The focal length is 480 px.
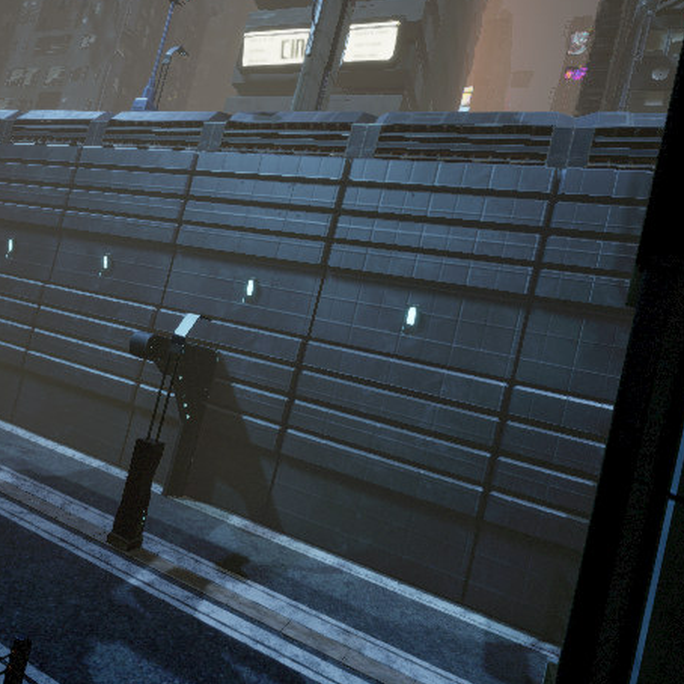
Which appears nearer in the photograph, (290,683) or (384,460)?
(290,683)

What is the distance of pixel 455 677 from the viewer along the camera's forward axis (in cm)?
928

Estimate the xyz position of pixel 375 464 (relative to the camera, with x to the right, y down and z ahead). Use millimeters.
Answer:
(914, 3501, 13814)

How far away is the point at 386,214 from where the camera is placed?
49.0ft

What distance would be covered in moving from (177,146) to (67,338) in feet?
28.4

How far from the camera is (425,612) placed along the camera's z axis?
11.8 meters

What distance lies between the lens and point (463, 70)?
4223 cm

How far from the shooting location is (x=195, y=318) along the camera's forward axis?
1135 centimetres

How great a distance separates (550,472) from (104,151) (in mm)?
19510

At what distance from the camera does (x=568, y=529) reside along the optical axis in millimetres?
12259

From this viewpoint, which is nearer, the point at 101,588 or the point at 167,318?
the point at 101,588

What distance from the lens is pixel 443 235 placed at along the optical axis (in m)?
14.3

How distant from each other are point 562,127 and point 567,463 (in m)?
9.16

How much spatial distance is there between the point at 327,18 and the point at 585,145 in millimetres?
12222

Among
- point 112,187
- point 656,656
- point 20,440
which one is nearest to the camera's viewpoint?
point 656,656

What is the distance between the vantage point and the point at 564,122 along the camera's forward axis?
14.7 meters

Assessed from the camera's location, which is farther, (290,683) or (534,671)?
(534,671)

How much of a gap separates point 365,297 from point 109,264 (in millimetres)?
10471

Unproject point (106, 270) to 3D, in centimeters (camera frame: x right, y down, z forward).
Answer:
(-931, -281, 1818)

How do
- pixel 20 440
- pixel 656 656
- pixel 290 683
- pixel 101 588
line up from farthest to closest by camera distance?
pixel 20 440
pixel 101 588
pixel 290 683
pixel 656 656

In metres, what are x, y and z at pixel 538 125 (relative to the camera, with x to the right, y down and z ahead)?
(5.53, -6.16, 14.53)

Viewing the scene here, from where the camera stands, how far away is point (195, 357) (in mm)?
14620

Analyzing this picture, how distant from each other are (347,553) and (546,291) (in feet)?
29.7
